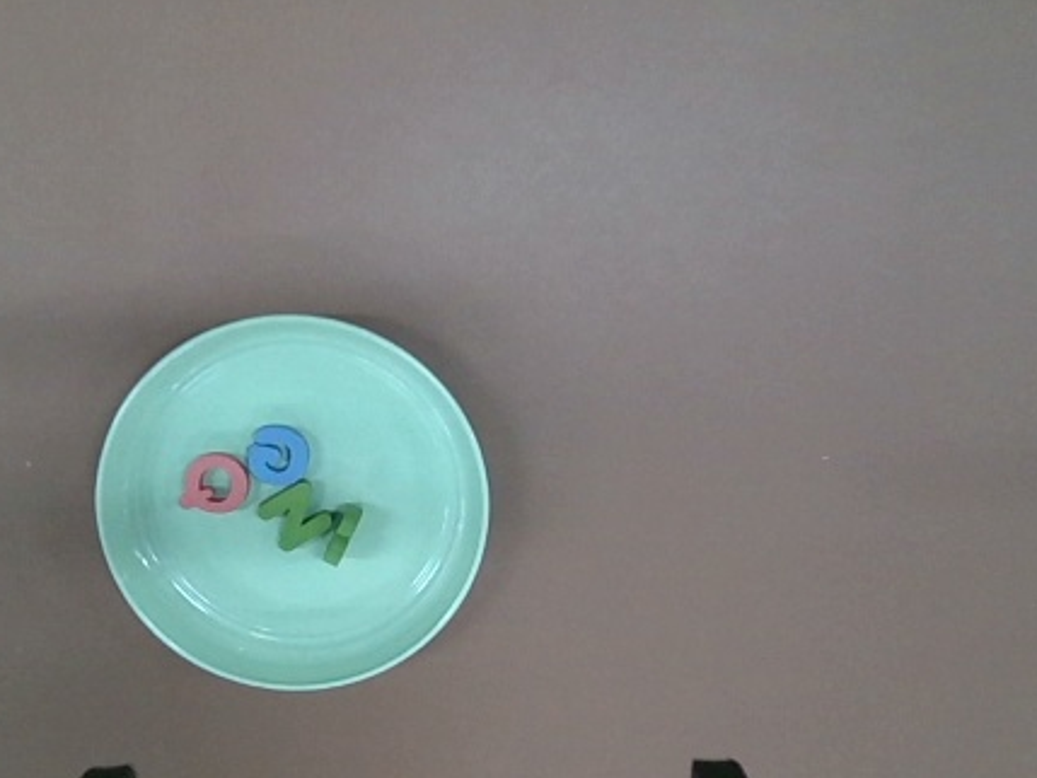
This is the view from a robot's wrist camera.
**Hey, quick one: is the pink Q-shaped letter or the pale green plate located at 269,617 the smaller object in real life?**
pink Q-shaped letter

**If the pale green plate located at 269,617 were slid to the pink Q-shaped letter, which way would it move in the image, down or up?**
up

